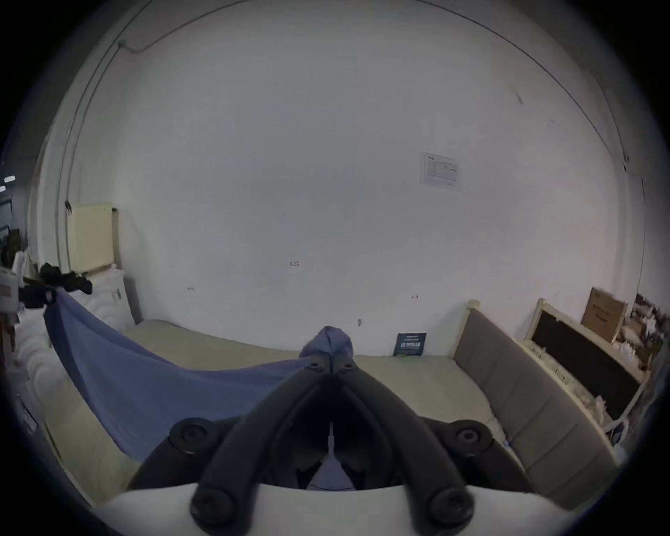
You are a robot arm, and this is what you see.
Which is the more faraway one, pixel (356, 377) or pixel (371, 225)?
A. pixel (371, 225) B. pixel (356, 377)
A
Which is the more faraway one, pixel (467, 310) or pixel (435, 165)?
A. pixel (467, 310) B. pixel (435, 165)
A
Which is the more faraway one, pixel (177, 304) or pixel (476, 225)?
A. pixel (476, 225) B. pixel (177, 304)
B
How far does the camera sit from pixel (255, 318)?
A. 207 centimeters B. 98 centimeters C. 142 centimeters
B
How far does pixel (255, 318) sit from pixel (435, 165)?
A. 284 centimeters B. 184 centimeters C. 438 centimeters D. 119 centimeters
D
